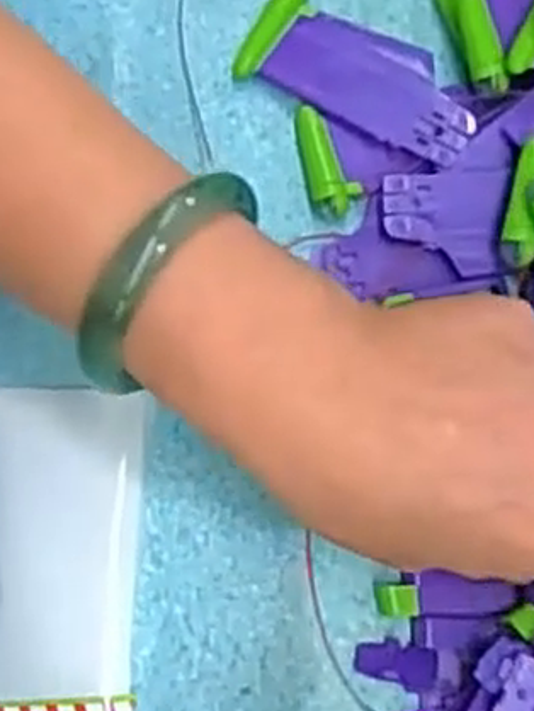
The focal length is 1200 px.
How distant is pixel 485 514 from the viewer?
324 mm

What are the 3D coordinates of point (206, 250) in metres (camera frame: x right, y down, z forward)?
(-0.017, -0.029, 0.328)

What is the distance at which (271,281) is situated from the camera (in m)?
0.331

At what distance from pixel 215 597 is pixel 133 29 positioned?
0.691 ft

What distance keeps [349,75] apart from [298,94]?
20mm

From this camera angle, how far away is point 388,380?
0.323 meters

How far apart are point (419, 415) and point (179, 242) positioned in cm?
8.0

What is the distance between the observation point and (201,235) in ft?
1.081

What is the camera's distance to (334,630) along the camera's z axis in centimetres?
40.7

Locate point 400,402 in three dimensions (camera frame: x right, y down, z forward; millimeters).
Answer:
(35, 12, 321)

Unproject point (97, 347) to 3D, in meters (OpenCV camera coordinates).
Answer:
(-0.047, -0.002, 0.331)

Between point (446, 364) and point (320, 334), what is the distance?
0.035m

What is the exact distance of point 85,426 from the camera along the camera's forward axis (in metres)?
0.409

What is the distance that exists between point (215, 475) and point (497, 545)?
0.118 meters

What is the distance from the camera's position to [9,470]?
40.7 cm

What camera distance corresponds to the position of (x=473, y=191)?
16.73 inches

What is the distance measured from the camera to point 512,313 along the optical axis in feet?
1.136

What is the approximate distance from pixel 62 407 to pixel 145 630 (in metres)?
0.080
